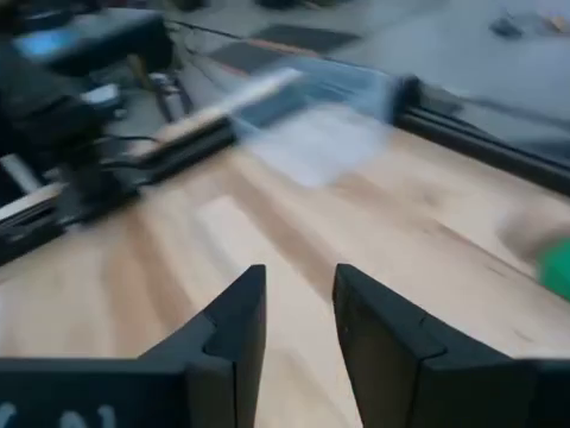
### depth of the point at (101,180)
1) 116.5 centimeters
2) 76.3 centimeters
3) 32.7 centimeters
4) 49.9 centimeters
4)

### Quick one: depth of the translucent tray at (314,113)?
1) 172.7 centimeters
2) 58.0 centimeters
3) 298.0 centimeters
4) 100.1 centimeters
2)

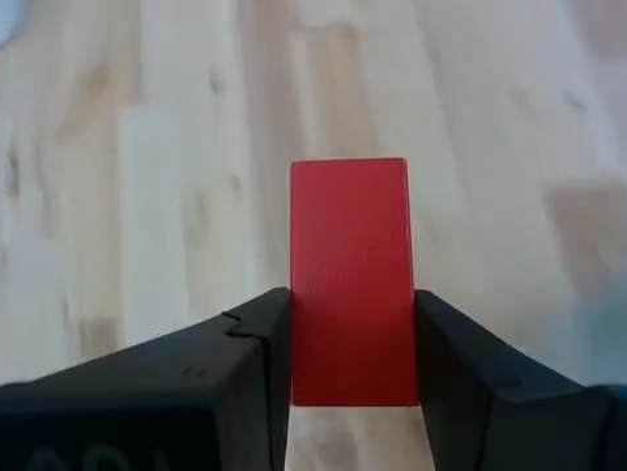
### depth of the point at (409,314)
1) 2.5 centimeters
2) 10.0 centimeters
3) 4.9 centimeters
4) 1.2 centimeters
2)

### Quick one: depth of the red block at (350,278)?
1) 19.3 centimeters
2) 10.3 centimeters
2)

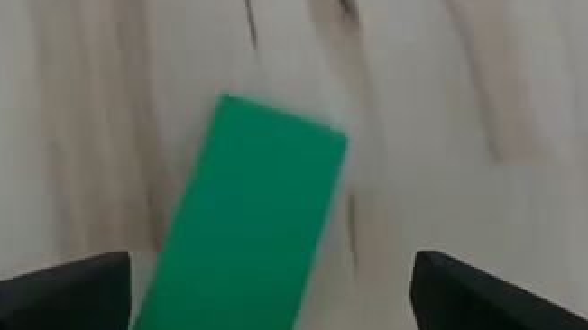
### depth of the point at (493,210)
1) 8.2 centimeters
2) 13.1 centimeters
2)

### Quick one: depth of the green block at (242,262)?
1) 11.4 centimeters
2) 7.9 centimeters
1)

